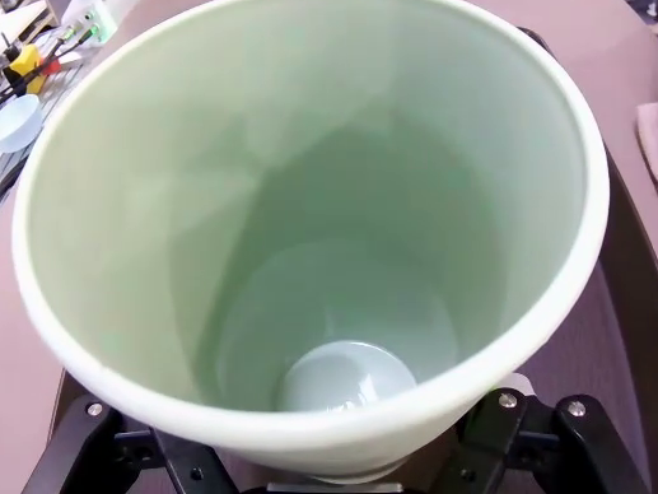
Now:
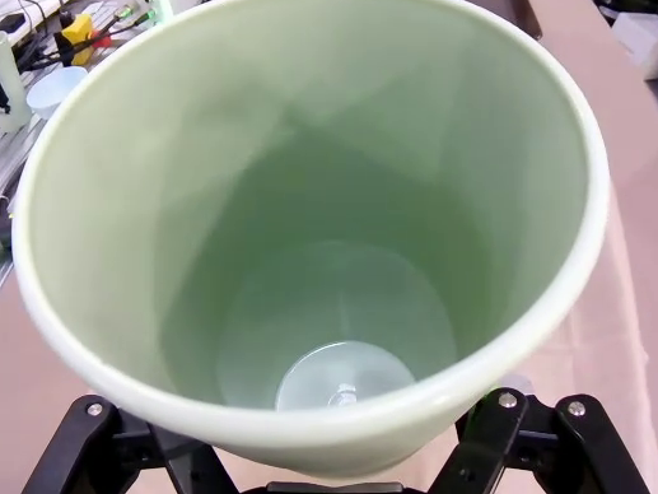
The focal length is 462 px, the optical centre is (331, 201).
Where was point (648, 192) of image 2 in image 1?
[624, 75]
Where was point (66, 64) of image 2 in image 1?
[19, 95]
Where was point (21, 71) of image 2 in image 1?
out of view
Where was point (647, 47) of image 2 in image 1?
out of view
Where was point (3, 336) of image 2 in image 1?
out of view
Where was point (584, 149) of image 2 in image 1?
on the gripper
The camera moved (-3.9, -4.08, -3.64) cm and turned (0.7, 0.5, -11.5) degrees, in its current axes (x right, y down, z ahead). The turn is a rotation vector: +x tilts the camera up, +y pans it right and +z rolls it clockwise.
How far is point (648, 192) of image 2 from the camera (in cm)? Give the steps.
In image 1: (624, 75)
Lens distortion: too large to triangulate
Depth ≈ 34.9 cm
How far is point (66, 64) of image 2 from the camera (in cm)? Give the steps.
In image 1: (19, 95)
Lens distortion: too large to triangulate
Depth ≈ 76.4 cm
